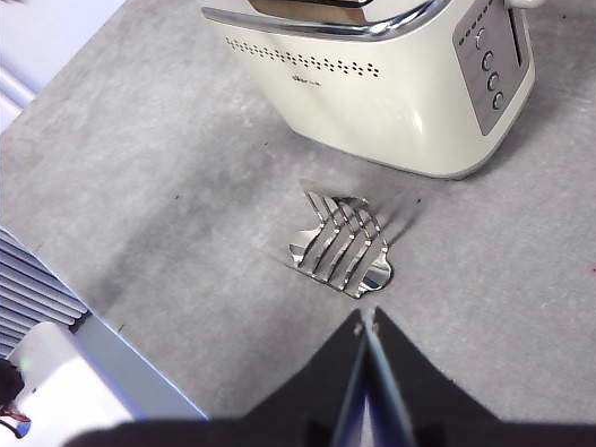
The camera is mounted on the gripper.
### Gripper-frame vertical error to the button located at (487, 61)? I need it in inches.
1.9 inches up

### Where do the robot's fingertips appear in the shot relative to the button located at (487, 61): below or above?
Below

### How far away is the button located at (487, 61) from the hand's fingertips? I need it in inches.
11.7 inches

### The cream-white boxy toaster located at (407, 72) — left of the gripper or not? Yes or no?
No

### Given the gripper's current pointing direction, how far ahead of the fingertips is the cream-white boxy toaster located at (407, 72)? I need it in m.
0.247 metres

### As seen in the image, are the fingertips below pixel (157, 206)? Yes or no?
Yes

